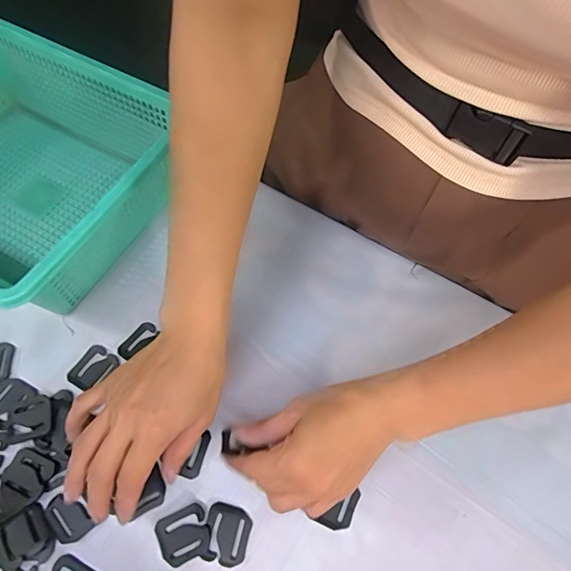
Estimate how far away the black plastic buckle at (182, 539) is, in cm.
32.0
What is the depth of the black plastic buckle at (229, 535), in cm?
32.1
